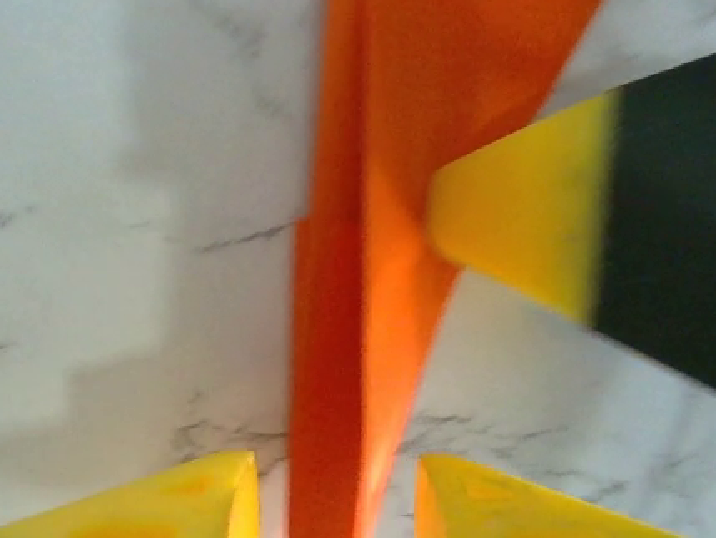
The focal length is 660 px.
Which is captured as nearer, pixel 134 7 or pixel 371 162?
pixel 134 7

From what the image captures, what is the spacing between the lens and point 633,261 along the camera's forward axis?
0.096 m

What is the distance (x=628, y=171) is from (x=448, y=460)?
4.9 cm

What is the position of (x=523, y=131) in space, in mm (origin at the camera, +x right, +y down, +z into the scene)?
(27, -22, 108)

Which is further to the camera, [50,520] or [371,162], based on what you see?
[371,162]

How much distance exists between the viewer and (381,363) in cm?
12.5

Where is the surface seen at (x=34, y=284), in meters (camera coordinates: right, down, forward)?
(-0.049, 0.002, 0.096)

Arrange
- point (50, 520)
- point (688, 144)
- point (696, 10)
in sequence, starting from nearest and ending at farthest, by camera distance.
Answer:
point (50, 520)
point (688, 144)
point (696, 10)

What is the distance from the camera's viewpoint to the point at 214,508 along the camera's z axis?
0.071 meters

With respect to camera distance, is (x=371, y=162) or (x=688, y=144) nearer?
(x=688, y=144)

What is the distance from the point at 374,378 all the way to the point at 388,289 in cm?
1.7

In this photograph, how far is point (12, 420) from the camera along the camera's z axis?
3.75 inches

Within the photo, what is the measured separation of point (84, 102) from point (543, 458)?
0.127 metres

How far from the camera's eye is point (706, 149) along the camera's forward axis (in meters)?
0.093

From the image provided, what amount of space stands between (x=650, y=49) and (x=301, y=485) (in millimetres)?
140

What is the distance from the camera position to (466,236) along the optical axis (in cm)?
11.8

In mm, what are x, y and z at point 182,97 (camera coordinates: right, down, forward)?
(-29, -28, 108)

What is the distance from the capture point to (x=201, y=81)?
0.109 meters

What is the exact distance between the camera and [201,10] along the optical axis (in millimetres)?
109

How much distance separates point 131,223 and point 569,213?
0.069 meters

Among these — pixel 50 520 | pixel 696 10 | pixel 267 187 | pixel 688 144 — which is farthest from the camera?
pixel 696 10

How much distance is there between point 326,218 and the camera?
0.397 ft

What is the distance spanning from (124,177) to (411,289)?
0.190 ft
